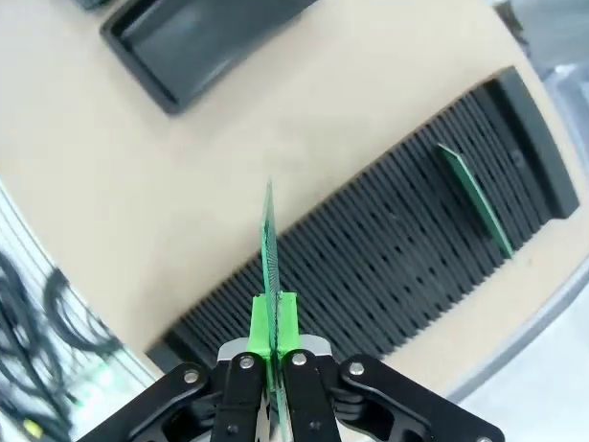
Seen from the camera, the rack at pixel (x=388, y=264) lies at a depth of 0.334 metres.
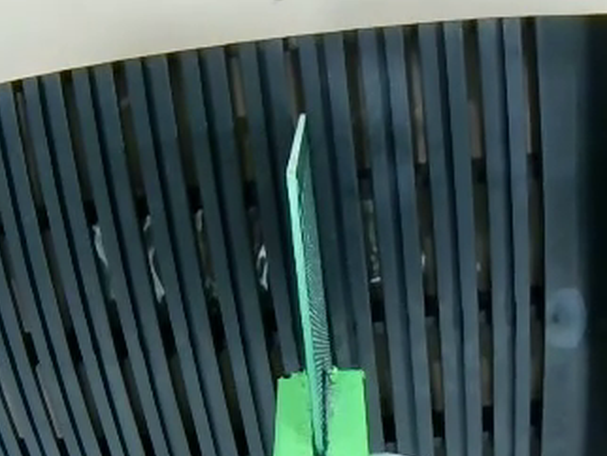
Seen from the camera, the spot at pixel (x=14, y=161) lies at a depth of 0.189 metres.
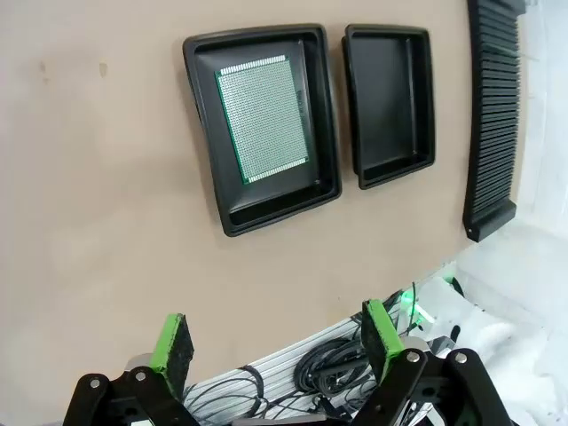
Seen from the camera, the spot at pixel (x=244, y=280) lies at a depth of 0.373 metres.
